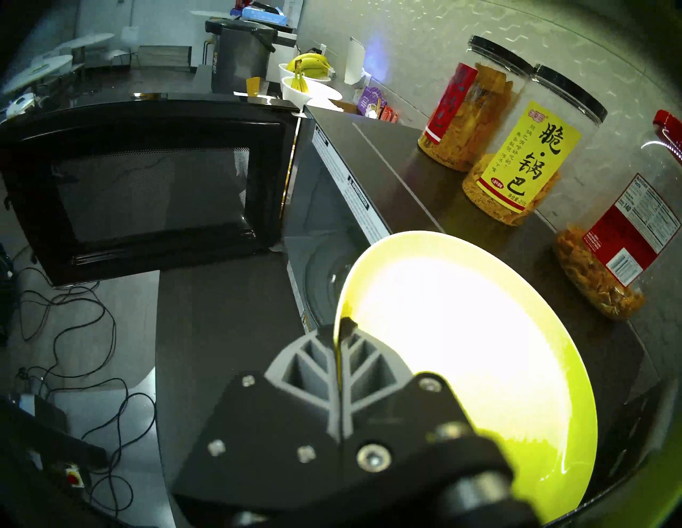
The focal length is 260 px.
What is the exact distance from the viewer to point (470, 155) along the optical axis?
0.355 metres

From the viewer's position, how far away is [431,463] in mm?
47

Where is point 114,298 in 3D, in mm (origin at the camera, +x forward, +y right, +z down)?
(1177, -1146, 210)

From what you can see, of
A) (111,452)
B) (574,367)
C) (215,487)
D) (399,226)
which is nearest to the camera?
(215,487)

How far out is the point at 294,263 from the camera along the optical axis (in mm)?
503

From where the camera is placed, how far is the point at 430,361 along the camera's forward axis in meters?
0.170

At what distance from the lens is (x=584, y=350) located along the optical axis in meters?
0.192

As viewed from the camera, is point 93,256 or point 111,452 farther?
point 111,452

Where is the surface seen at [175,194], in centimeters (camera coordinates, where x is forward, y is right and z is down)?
(37.9, -25.1, -9.8)

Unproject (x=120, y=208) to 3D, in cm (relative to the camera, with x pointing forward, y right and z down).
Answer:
(34.5, -32.5, -7.4)

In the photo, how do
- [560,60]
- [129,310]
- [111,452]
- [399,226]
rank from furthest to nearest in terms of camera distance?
1. [129,310]
2. [111,452]
3. [560,60]
4. [399,226]

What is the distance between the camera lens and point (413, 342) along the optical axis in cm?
17.1

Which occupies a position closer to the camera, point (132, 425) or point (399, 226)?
point (399, 226)

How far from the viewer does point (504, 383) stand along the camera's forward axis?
0.535ft

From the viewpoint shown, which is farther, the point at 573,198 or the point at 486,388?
the point at 573,198

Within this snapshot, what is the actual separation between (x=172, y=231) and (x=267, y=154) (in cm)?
21.1

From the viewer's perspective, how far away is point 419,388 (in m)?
0.072

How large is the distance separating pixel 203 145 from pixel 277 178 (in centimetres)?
12.6

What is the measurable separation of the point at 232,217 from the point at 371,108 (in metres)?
0.589

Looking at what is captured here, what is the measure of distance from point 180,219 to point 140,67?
507.9 cm

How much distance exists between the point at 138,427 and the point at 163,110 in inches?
44.00

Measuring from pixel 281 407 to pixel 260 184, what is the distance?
0.416m

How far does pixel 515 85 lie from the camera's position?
28.4 cm
